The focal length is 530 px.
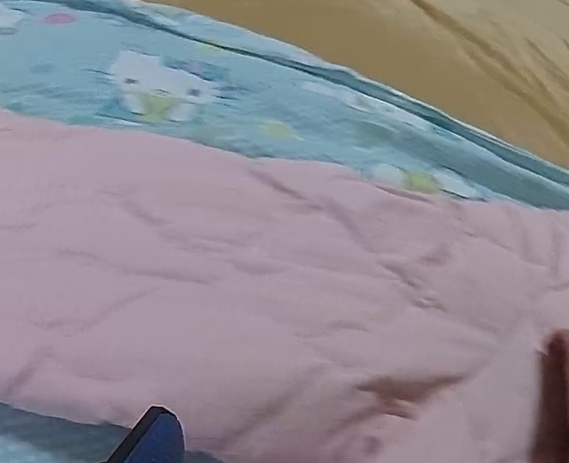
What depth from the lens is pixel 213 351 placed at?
0.649 feet

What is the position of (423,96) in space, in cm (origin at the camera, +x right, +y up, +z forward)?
(12.9, 13.0, 48.0)

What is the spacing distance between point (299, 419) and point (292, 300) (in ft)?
0.179

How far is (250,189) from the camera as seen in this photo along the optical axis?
27.6cm

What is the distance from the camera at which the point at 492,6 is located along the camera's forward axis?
0.854 metres

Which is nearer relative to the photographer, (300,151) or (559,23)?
(300,151)

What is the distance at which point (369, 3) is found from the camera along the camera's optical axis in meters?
0.653

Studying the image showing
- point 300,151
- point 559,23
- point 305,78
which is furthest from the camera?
point 559,23

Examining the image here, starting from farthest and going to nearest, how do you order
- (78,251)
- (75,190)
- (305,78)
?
(305,78), (75,190), (78,251)

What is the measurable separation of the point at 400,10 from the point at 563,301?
51.5 centimetres

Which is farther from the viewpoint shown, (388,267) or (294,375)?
(388,267)

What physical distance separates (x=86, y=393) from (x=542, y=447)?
0.652ft

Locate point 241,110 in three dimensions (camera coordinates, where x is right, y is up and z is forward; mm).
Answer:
(-34, 90, 386)

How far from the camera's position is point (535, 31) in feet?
2.709

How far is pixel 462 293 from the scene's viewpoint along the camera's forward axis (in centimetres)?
26.2

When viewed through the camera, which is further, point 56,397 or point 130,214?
point 130,214

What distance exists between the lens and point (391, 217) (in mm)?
283

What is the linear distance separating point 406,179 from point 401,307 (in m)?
0.151

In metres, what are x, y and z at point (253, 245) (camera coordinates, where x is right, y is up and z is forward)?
(-0.015, -0.006, 0.248)

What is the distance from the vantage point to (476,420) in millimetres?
208

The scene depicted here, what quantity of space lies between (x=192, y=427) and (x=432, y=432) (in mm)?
96

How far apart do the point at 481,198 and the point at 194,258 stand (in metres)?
0.234

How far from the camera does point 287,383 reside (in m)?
0.194
